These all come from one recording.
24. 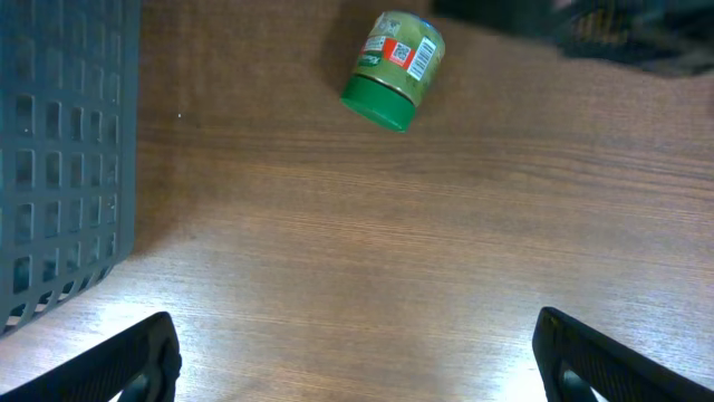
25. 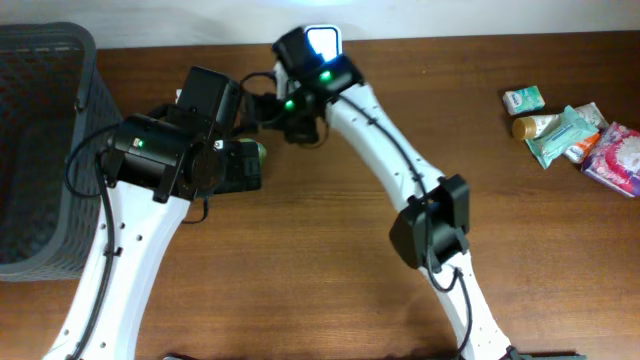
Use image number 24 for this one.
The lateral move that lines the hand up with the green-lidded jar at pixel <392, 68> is 2.8 cm to the right.
